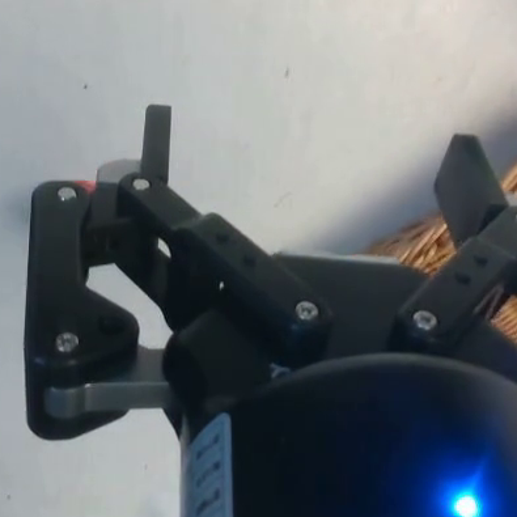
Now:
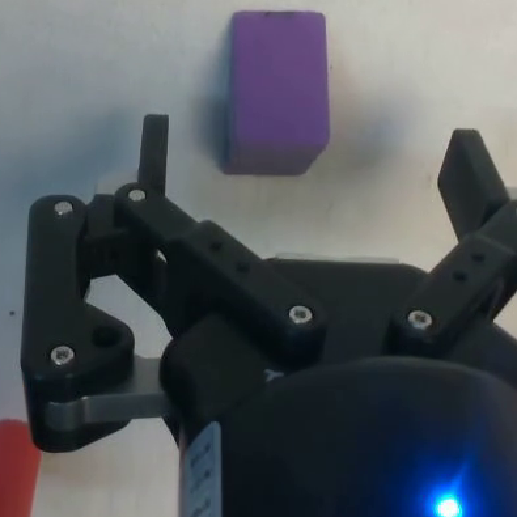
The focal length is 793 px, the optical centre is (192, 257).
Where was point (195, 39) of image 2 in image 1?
out of view
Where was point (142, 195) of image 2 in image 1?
moved
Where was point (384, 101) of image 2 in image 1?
out of view
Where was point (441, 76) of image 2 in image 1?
out of view
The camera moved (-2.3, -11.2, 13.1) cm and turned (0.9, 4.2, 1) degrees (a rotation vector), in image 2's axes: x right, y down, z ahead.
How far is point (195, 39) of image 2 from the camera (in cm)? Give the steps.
In image 1: out of view, so can't triangulate
Depth by eye ≈ 25.2 cm
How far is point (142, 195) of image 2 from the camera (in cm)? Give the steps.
In image 1: it moved, so can't triangulate
Depth by eye ≈ 17.5 cm
